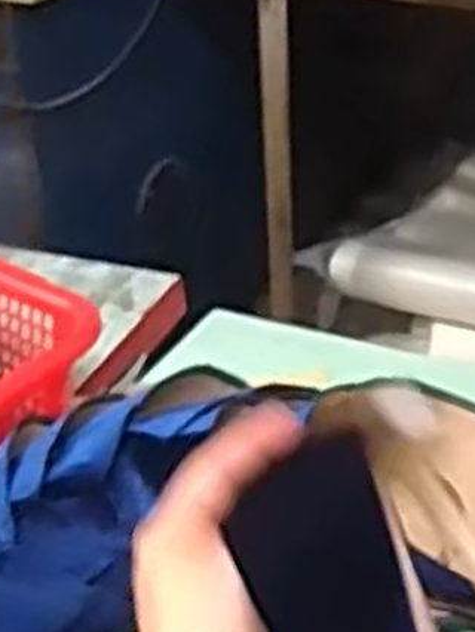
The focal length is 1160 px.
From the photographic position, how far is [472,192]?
2006mm

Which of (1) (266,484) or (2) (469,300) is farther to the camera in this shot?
(2) (469,300)

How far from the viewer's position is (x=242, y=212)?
5.992 ft

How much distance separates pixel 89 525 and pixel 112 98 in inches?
43.50

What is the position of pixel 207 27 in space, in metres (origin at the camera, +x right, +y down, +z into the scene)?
(-0.042, -0.401, 1.667)

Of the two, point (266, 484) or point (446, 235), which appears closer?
point (266, 484)

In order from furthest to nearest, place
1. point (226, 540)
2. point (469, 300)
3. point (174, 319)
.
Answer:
point (469, 300) > point (174, 319) > point (226, 540)

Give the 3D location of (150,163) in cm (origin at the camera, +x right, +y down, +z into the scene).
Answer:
(-12.6, -22.0, 172.1)

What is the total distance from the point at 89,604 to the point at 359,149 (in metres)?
1.655

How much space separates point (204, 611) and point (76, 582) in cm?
17.8

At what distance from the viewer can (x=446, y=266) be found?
1717mm

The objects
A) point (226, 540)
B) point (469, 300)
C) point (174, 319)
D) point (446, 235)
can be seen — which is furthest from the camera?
point (446, 235)

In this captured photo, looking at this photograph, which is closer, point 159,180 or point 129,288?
point 129,288

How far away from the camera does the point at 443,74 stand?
208.3cm

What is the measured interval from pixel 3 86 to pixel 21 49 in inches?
2.08

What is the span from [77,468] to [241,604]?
0.218 metres

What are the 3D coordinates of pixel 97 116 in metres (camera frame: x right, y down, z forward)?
(-0.192, -0.272, 1.631)

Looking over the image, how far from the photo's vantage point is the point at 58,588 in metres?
0.593

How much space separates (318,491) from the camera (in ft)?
1.498

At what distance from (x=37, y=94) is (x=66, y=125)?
0.085 meters

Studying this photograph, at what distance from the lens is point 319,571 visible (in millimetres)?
431

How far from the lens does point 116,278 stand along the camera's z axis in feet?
3.288

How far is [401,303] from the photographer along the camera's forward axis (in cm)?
171.7
